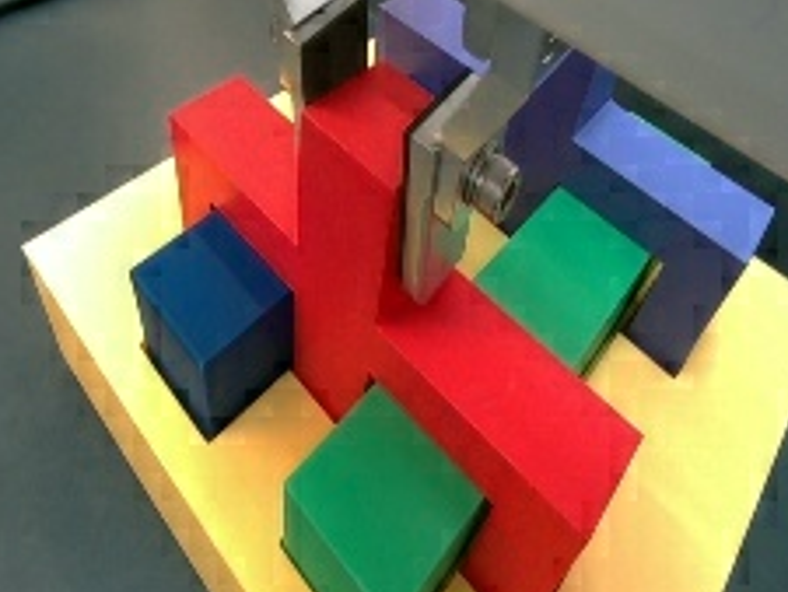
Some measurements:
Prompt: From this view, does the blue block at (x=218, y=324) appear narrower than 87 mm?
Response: Yes

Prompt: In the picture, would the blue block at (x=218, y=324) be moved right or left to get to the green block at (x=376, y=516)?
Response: Right

